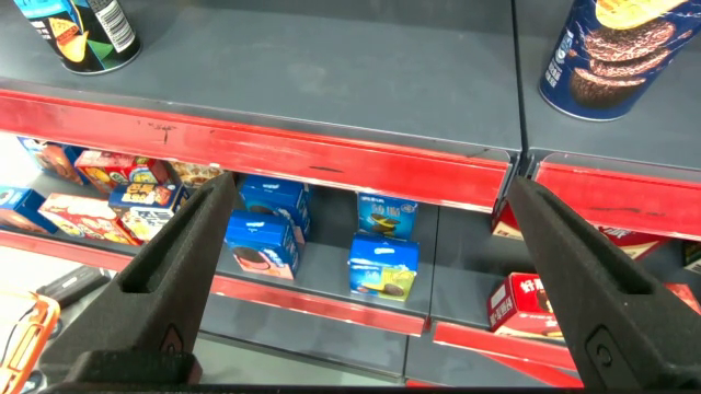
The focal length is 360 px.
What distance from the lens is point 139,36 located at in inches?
13.84

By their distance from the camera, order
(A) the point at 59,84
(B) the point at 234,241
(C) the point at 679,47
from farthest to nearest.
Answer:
(B) the point at 234,241 → (A) the point at 59,84 → (C) the point at 679,47

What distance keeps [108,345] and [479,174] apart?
24.3cm

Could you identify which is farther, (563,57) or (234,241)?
(234,241)

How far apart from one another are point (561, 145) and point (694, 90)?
0.130 metres

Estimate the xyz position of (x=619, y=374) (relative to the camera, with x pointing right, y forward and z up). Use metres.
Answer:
(0.055, 0.072, -0.037)

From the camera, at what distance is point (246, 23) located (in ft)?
1.175

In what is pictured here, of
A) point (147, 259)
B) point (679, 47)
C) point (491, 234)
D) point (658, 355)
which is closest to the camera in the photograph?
point (658, 355)

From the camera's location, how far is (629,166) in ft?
0.782

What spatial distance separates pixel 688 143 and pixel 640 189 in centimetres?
5.1

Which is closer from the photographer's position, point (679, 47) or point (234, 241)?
point (679, 47)

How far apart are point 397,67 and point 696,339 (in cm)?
28.1

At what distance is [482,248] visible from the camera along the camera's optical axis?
0.672 meters

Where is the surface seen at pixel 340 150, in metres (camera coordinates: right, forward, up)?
(-0.006, 0.272, 0.034)

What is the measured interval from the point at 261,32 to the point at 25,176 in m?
0.754

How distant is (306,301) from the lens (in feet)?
2.157

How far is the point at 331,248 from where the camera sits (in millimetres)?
686

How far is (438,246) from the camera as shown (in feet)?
2.228

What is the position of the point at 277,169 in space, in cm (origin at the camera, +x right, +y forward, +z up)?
(-5.8, 29.4, 2.2)

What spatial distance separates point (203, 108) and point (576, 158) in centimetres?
28.1

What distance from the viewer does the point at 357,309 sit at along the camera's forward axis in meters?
0.637

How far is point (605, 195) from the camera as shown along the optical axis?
246 mm

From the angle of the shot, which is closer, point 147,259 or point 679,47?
point 147,259
